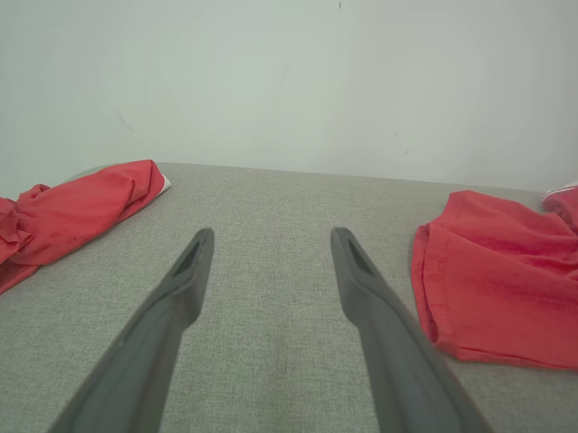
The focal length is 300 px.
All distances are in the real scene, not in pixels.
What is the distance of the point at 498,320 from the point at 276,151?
1.586 ft

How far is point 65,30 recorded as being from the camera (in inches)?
19.29

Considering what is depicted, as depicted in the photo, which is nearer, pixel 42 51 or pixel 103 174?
pixel 103 174

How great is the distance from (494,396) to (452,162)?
1.827 ft

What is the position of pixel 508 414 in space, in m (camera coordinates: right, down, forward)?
(0.138, 0.124, 0.177)

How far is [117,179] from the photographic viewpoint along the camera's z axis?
311mm

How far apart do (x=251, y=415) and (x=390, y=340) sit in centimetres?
13.7

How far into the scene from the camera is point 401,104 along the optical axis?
0.584m

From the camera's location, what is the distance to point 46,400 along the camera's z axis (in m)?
0.153

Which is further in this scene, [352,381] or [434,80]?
[434,80]

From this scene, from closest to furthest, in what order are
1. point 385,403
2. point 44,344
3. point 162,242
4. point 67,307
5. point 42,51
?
point 385,403, point 44,344, point 67,307, point 162,242, point 42,51

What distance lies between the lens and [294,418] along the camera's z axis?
0.163 meters

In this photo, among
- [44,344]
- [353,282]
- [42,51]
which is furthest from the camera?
[42,51]

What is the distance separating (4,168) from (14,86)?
0.194 metres

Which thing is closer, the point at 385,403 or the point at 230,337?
the point at 385,403

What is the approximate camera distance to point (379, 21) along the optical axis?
20.37 inches

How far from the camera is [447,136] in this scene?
2.026 feet

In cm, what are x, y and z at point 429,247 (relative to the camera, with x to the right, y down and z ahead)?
(12.9, 2.9, 27.3)

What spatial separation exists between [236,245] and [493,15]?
1.980 ft

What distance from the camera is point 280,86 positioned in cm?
55.8

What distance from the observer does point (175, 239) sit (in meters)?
0.279

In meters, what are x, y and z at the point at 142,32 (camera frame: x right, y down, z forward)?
(-0.258, -0.328, 0.502)

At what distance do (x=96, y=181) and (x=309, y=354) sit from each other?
296mm
